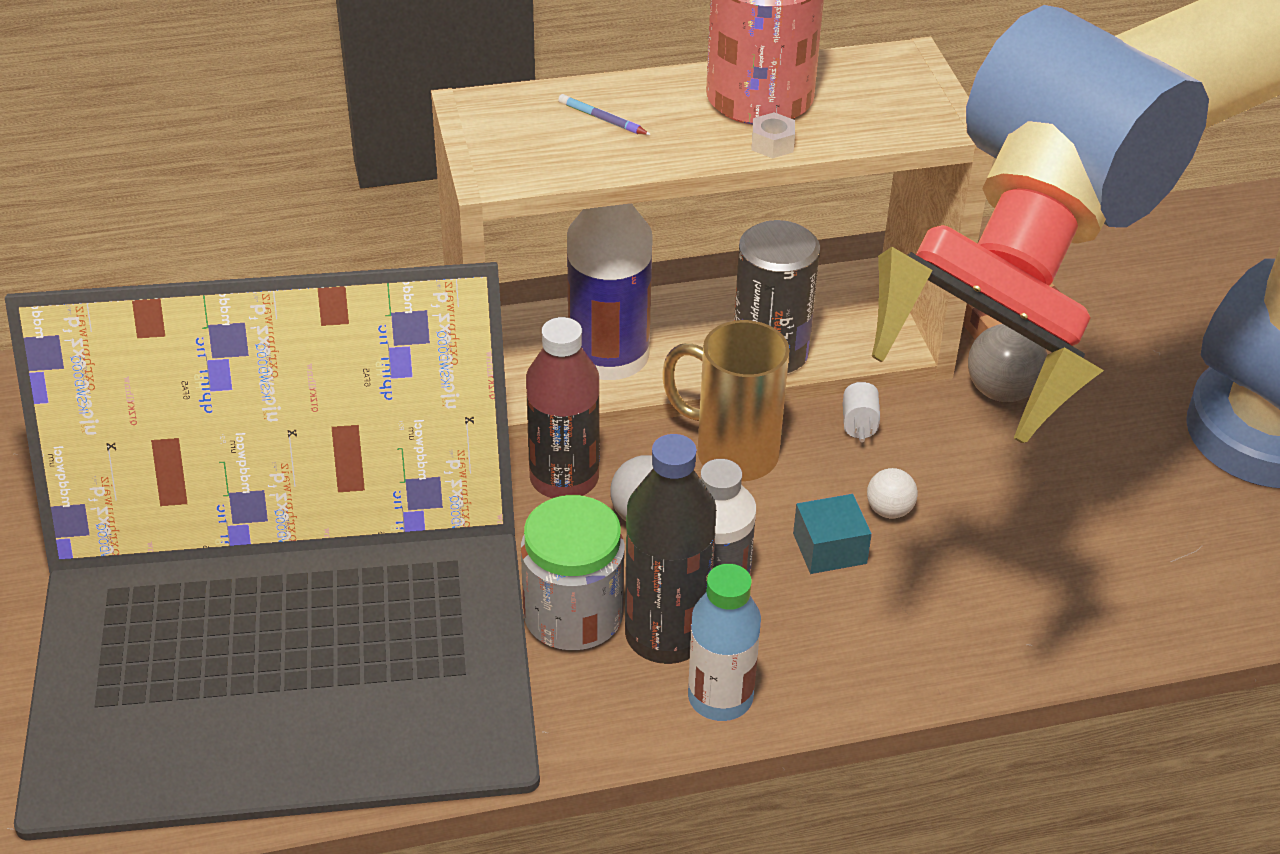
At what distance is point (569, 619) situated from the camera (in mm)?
1321

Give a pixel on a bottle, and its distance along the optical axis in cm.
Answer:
(724, 646), 125.1 cm

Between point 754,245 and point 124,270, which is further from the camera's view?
point 124,270

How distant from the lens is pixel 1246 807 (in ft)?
7.480

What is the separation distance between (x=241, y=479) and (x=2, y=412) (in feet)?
0.923

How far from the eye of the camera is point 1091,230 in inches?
44.34

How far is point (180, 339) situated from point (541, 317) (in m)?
0.367

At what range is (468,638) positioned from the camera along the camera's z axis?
1.344 m

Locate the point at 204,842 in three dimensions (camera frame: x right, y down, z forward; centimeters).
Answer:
(-29.4, 28.0, 122.9)

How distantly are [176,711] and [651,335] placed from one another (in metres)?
0.529

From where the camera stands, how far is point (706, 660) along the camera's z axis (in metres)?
1.267

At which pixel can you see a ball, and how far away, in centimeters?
[1005, 364], 151.0 centimeters

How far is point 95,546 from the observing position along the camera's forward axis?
1.382 metres

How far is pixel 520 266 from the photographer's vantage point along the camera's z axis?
303.0cm

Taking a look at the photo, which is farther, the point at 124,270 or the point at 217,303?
the point at 124,270

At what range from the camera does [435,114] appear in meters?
1.434

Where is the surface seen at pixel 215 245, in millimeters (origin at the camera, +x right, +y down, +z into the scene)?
(-712, -304, 3057)

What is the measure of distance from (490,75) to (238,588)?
1.847m

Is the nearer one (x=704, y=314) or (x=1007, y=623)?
(x=1007, y=623)
